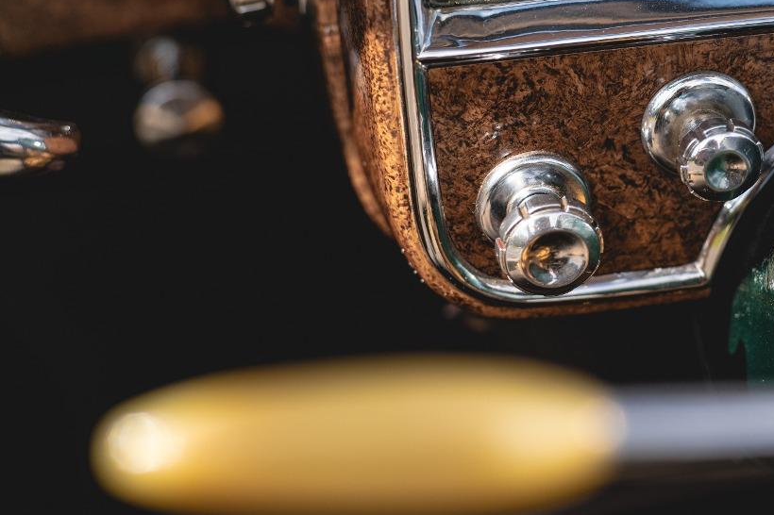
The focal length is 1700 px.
Q: How wide does the hand have to open to take the knob shaft at pixel column 540, row 222?
(A) 2 inches
(B) 1 inch
A: B
Q: Tell me the distance from the camera to the knob shaft at pixel column 540, row 222.
(A) 7 inches
(B) 29 inches
(C) 14 inches
A: C
